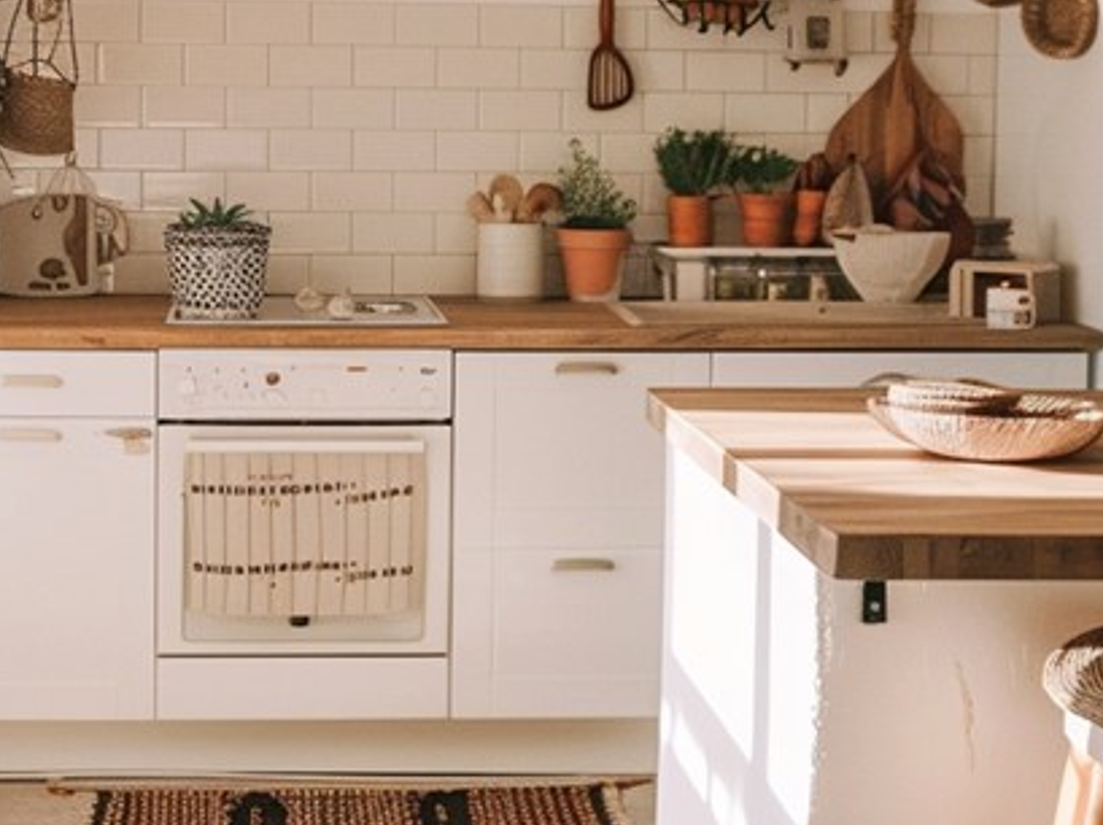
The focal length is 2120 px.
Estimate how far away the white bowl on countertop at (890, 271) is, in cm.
496.9
